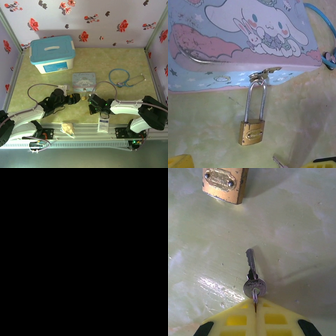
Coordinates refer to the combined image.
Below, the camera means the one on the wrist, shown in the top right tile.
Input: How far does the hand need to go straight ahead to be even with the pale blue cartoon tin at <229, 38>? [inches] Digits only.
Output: 2.4
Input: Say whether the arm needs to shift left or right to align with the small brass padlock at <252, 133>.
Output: left
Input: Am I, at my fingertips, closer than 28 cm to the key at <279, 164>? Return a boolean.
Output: true
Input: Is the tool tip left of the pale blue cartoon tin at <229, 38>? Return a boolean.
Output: false
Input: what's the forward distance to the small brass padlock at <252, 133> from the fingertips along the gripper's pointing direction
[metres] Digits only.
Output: 0.072
